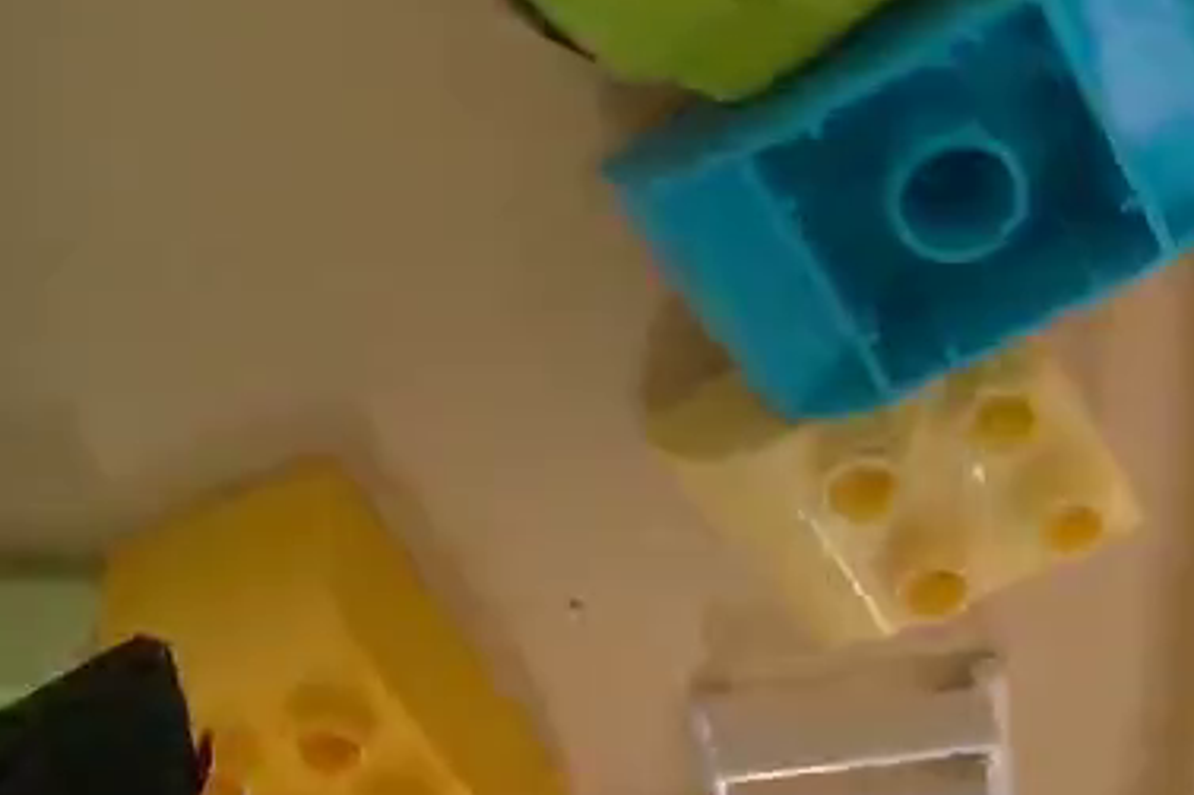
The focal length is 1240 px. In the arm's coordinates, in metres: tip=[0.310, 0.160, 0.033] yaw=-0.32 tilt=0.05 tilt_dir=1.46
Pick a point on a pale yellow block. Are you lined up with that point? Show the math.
Pale yellow block: at (935, 502)
Going straight down, the gripper lands at: (783, 437)
Gap right in the image ≈ 0.016 m
Gap up in the image ≈ -0.008 m
Image right, in the arm's axes = (cos(yaw), sin(yaw)) = (cos(-0.32), sin(-0.32)) = (0.949, -0.315)
Image up, in the arm's axes = (-sin(yaw), cos(yaw)) = (0.315, 0.949)
Move = gap right * image right + gap up * image up = 0.016 * (0.949, -0.315) + (-0.008) * (0.315, 0.949) = (0.013, -0.013) m
Target = tip + move = (0.310, 0.160) + (0.013, -0.013) = (0.323, 0.147) m
Distance to move = sqrt(0.013^2 + (-0.013)^2) = 0.018 m
Lined up (within 0.02 m)? 0.018 < 0.02, so yes
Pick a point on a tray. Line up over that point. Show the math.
Tray: at (150, 182)
Going straight down, the gripper lands at: (783, 437)
Gap right in the image ≈ -0.069 m
Gap up in the image ≈ 0.024 m
Image right, in the arm's axes = (cos(yaw), sin(yaw)) = (cos(-0.32), sin(-0.32)) = (0.949, -0.315)
Image up, in the arm's axes = (-sin(yaw), cos(yaw)) = (0.315, 0.949)
Move = gap right * image right + gap up * image up = -0.069 * (0.949, -0.315) + 0.024 * (0.315, 0.949) = (-0.058, 0.045) m
Target = tip + move = (0.310, 0.160) + (-0.058, 0.045) = (0.252, 0.205) m
Distance to move = sqrt((-0.058)^2 + 0.045^2) = 0.073 m
Already lined up (within 0.02 m)? 0.073 >= 0.02, so no
